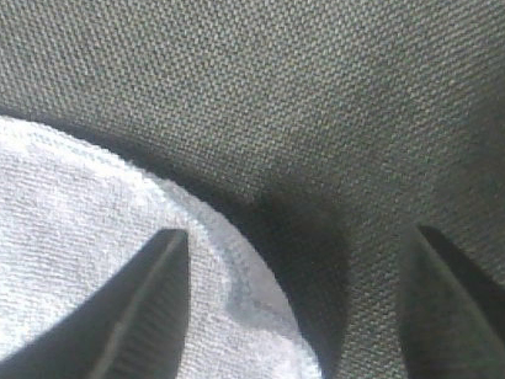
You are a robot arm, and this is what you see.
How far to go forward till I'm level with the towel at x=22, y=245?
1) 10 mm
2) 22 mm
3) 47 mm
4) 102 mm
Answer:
3
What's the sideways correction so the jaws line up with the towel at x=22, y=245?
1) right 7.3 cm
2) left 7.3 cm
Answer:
2
